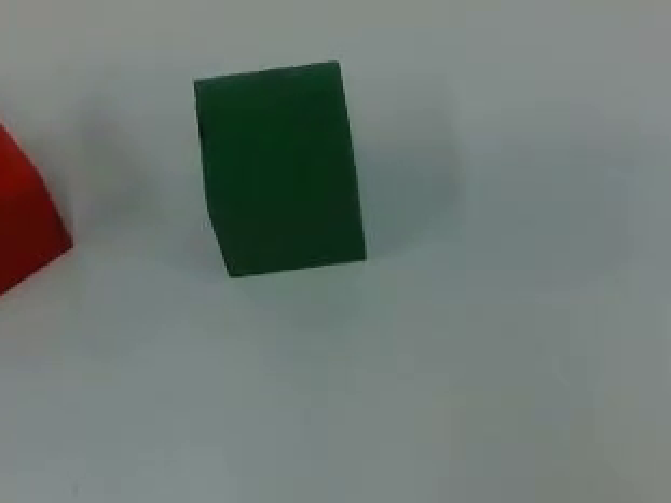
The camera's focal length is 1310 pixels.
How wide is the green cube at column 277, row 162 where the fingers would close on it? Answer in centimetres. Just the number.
4.9
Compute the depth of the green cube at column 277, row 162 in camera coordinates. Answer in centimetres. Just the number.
41.7
